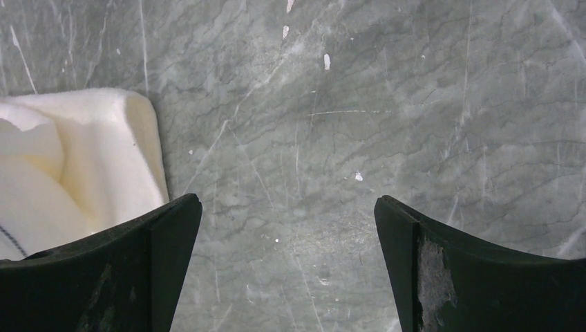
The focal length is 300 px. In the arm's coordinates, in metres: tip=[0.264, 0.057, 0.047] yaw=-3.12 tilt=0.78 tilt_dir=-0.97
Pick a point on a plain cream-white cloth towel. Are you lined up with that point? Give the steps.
Plain cream-white cloth towel: pixel (82, 174)
Going straight down, the gripper lands at: (322, 180)
Offset right in the picture ≈ -0.252 m
Offset up in the picture ≈ -0.026 m
Picture right, in the arm's axes = (cos(yaw), sin(yaw)) = (cos(-3.12), sin(-3.12)) = (-1.000, -0.022)
Picture up, in the arm's axes = (-sin(yaw), cos(yaw)) = (0.022, -1.000)
Move = offset right * picture right + offset up * picture up = -0.252 * (-1.000, -0.022) + (-0.026) * (0.022, -1.000) = (0.251, 0.032) m
Goal = tip + move = (0.264, 0.057) + (0.251, 0.032) = (0.515, 0.089) m
Distance to move = sqrt(0.251^2 + 0.032^2) = 0.253 m
Lined up (within 0.02 m)? 0.253 >= 0.02, so no
